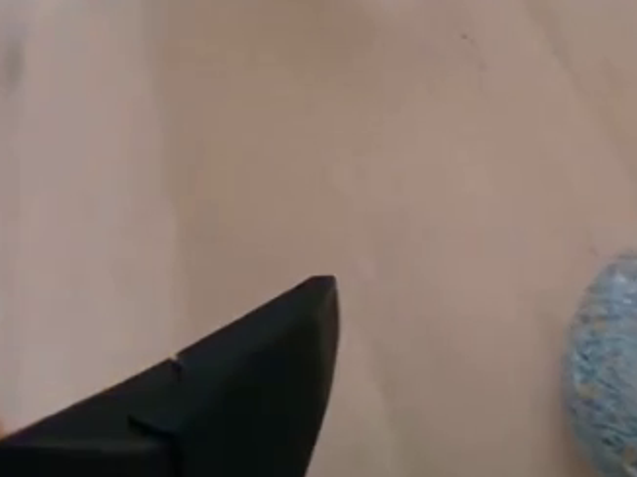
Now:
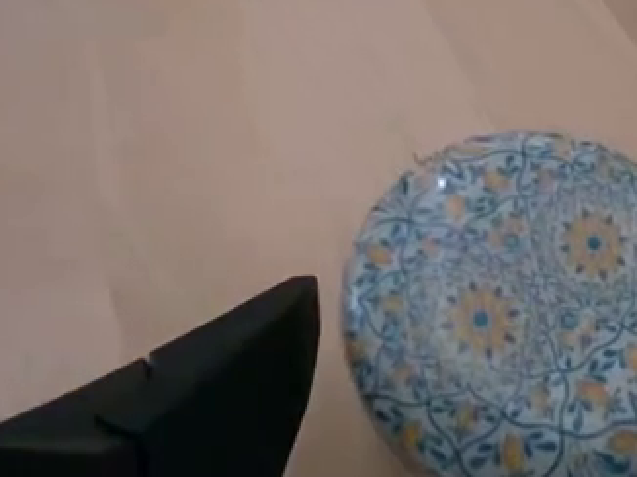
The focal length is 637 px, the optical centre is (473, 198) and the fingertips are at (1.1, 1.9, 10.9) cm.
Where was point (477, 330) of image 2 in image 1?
out of view
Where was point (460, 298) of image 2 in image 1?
out of view
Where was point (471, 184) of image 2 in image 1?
out of view
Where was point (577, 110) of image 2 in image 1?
out of view
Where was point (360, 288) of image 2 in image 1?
[587, 349]
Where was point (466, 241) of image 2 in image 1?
out of view
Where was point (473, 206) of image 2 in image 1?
out of view
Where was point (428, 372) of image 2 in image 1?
out of view
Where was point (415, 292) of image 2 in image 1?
[627, 355]
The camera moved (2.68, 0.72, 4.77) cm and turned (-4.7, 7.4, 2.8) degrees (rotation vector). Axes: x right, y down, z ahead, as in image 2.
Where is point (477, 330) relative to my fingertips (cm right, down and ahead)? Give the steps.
In image 1: out of view, so can't triangulate
Estimated depth ≈ 9.9 cm
Right of the camera = (x - centre x) * depth / focal length = (477 - 473) * 9.9 / 637 = 0.1 cm
Down from the camera = (y - centre y) * depth / focal length = (330 - 198) * 9.9 / 637 = 2.1 cm
Offset = (right, down, depth) - fingertips = (0.1, 2.1, 9.9) - (1.1, 1.9, 10.9) = (-1.0, 0.2, -1.0) cm
Between the fingers? yes
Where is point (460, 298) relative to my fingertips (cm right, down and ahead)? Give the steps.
In image 1: out of view, so can't triangulate
Estimated depth ≈ 10.2 cm
Right of the camera = (x - centre x) * depth / focal length = (460 - 473) * 10.2 / 637 = -0.2 cm
Down from the camera = (y - centre y) * depth / focal length = (298 - 198) * 10.2 / 637 = 1.6 cm
Offset = (right, down, depth) - fingertips = (-0.2, 1.6, 10.2) - (1.1, 1.9, 10.9) = (-1.3, -0.3, -0.7) cm
Between the fingers? yes
